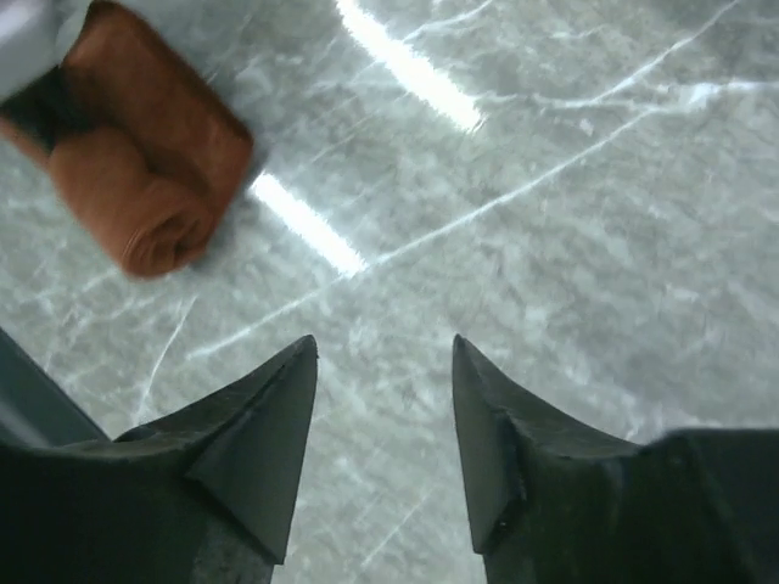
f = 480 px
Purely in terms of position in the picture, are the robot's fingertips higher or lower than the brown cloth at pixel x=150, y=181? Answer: lower
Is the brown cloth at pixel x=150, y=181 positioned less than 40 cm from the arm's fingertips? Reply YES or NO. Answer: YES
